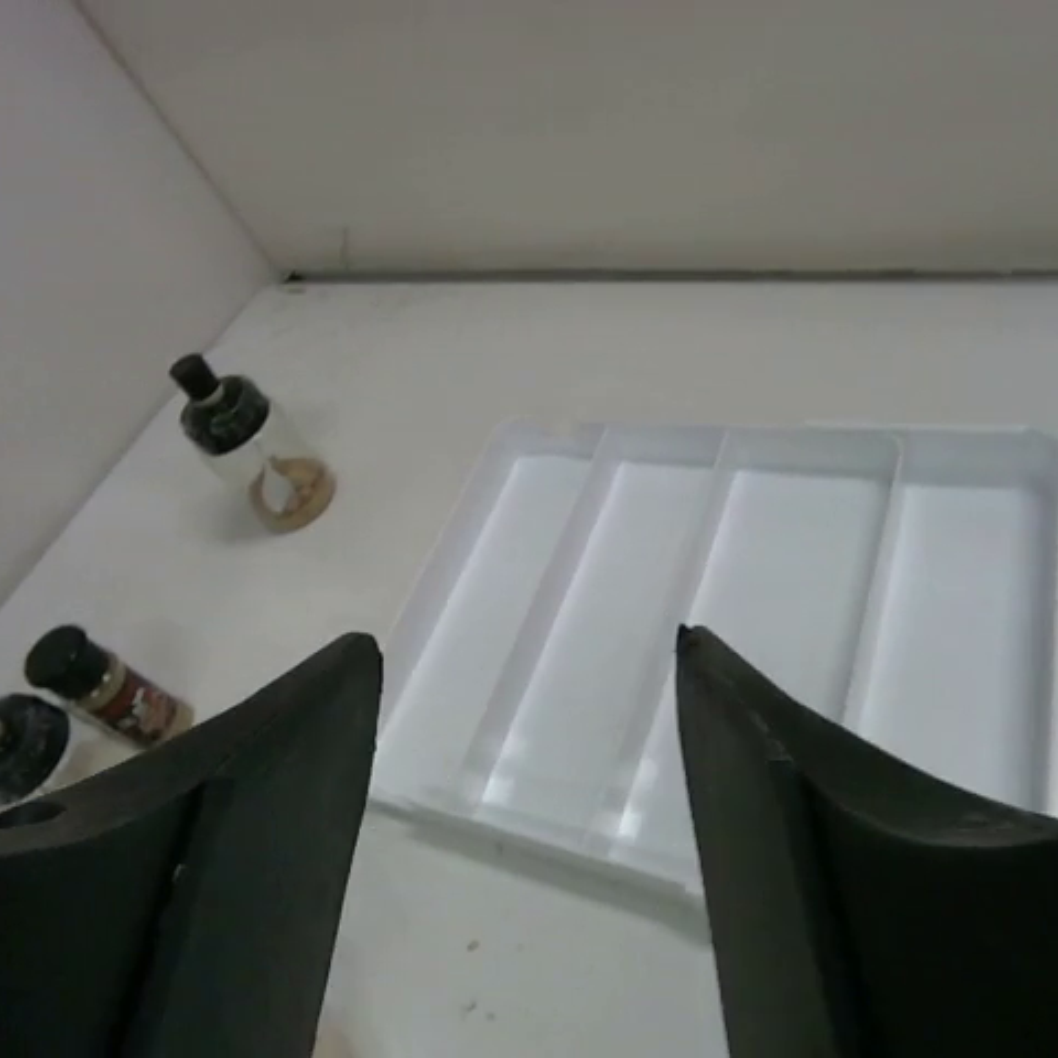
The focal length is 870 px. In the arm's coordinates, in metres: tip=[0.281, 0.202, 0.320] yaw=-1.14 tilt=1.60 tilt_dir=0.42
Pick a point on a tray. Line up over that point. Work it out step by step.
Tray: pixel (873, 563)
Where the gripper would land: (785, 1031)
Gap right in the image ≈ 0.088 m
Gap up in the image ≈ 0.217 m
Image right, in the arm's axes = (cos(yaw), sin(yaw)) = (cos(-1.14), sin(-1.14)) = (0.418, -0.909)
Image up, in the arm's axes = (-sin(yaw), cos(yaw)) = (0.909, 0.418)
Move = gap right × image right + gap up × image up = 0.088 × (0.418, -0.909) + 0.217 × (0.909, 0.418) = (0.234, 0.011) m
Target = tip + move = (0.281, 0.202) + (0.234, 0.011) = (0.515, 0.213) m
Distance to move = √(0.234² + 0.011²) = 0.234 m
Lined up before moving (within 0.02 m)? 0.234 ≥ 0.02, so no
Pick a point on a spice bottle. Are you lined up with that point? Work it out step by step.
Spice bottle: pixel (65, 662)
Where the gripper would land: (785, 1031)
Gap right in the image ≈ -0.355 m
Gap up in the image ≈ 0.192 m
Image right, in the arm's axes = (cos(yaw), sin(yaw)) = (cos(-1.14), sin(-1.14)) = (0.418, -0.909)
Image up, in the arm's axes = (-sin(yaw), cos(yaw)) = (0.909, 0.418)
Move = gap right × image right + gap up × image up = -0.355 × (0.418, -0.909) + 0.192 × (0.909, 0.418) = (0.026, 0.403) m
Target = tip + move = (0.281, 0.202) + (0.026, 0.403) = (0.307, 0.605) m
Distance to move = √(0.026² + 0.403²) = 0.404 m
Lined up (within 0.02 m)? 0.404 ≥ 0.02, so no
